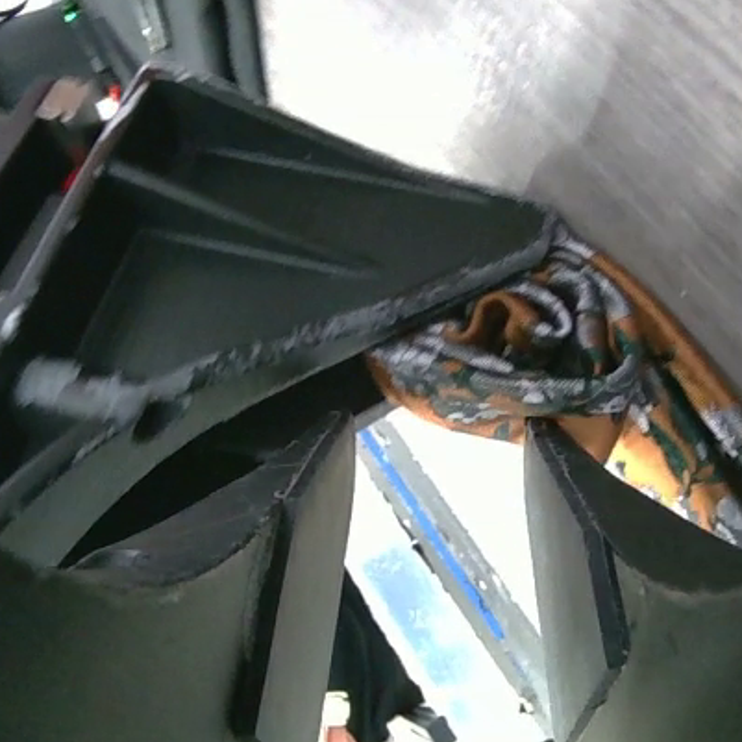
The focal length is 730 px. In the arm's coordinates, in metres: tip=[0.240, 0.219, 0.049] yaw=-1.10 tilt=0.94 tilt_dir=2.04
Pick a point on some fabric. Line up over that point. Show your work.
Fabric: at (570, 345)
Spot straight below the gripper: (449, 422)
Error right in the image ≈ 0.010 m
Error up in the image ≈ 0.020 m
Image right, in the arm's axes = (cos(yaw), sin(yaw)) = (cos(-1.10), sin(-1.10)) = (0.454, -0.891)
Image up, in the arm's axes = (-sin(yaw), cos(yaw)) = (0.891, 0.454)
Move = error right × image right + error up × image up = 0.010 × (0.454, -0.891) + 0.020 × (0.891, 0.454) = (0.022, 0.000) m
New position = tip + move = (0.240, 0.219) + (0.022, 0.000) = (0.262, 0.219) m
Distance to move = √(0.022² + 0.000²) = 0.022 m
Already lined up (within 0.02 m)? 0.022 ≥ 0.02, so no
